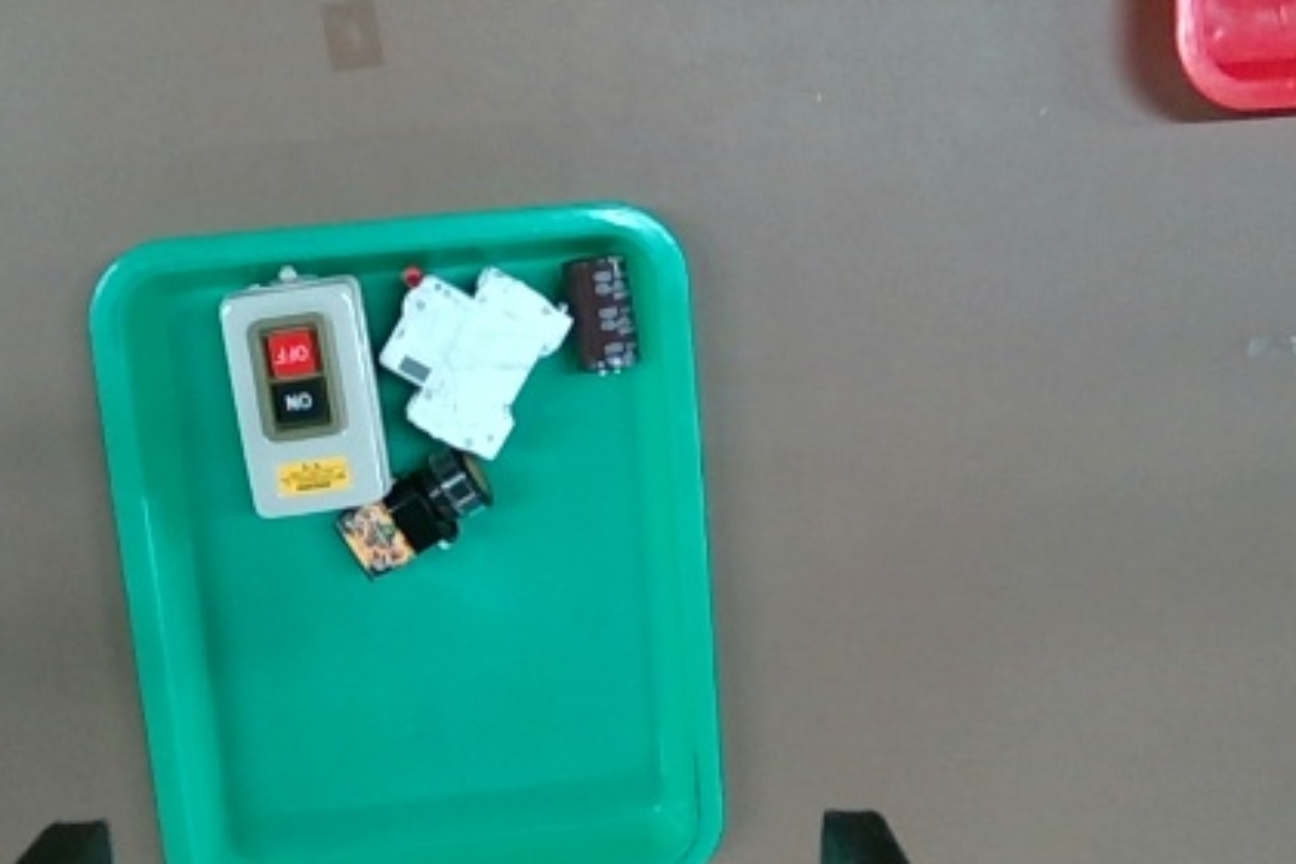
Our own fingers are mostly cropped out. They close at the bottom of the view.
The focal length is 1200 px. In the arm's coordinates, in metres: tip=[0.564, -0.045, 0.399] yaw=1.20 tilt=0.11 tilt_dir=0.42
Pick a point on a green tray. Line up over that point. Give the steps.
Green tray: at (202, 711)
Spot straight below the gripper: (463, 394)
Offset right in the picture: about -0.128 m
Offset up in the picture: about -0.150 m
Picture right, in the arm's axes = (cos(yaw), sin(yaw)) = (cos(1.20), sin(1.20)) = (0.362, 0.932)
Picture up, in the arm's axes = (-sin(yaw), cos(yaw)) = (-0.932, 0.362)
Move = offset right * picture right + offset up * picture up = -0.128 * (0.362, 0.932) + (-0.150) * (-0.932, 0.362) = (0.093, -0.174) m
Goal = tip + move = (0.564, -0.045) + (0.093, -0.174) = (0.657, -0.219) m
Length of the move = sqrt(0.093^2 + (-0.174)^2) = 0.197 m
Lined up to begin with (within 0.02 m)? 0.197 >= 0.02, so no
